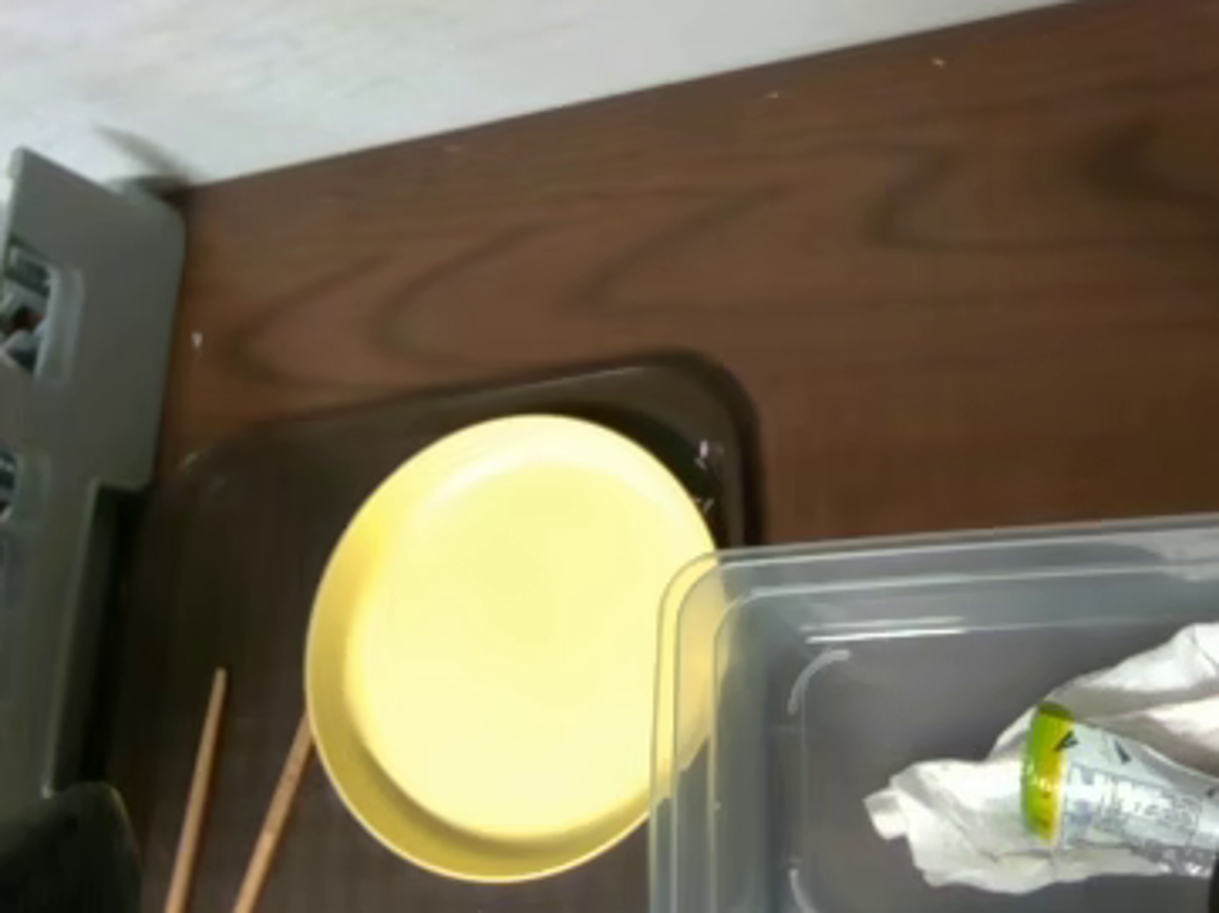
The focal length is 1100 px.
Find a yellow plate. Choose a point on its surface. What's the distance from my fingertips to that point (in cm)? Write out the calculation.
Where the fingertips would meet: pixel (658, 885), depth ≈ 9.5 cm
Yellow plate: pixel (516, 550), depth ≈ 46.4 cm
Ahead = object depth - fingertip depth = 46.4 - 9.5 = 36.9 cm
Right of the fingertips ≈ -6.1 cm
Down from the fingertips ≈ -0.6 cm
Total distance = √(ahead² + right² + down²) = √(36.9² + (-6.1)² + (-0.6)²) = 37.4 cm
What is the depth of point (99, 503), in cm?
52.5
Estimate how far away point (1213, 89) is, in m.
0.428
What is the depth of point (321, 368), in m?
0.539
